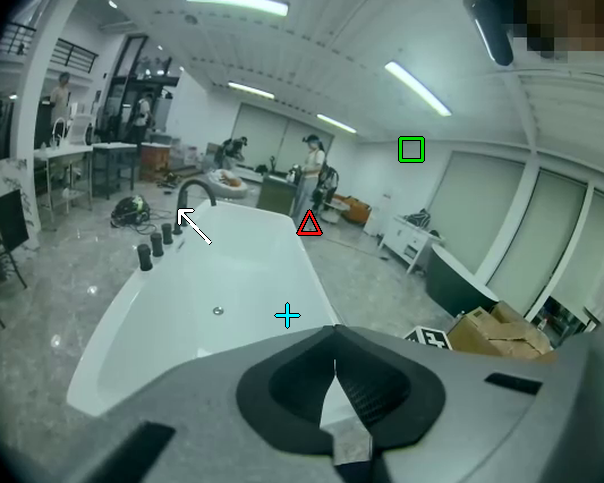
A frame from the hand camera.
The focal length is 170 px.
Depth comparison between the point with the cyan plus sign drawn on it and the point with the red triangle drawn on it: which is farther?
The point with the red triangle drawn on it.

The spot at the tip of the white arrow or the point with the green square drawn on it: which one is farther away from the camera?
The point with the green square drawn on it.

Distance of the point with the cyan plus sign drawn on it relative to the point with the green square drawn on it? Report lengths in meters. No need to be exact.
4.7 m.

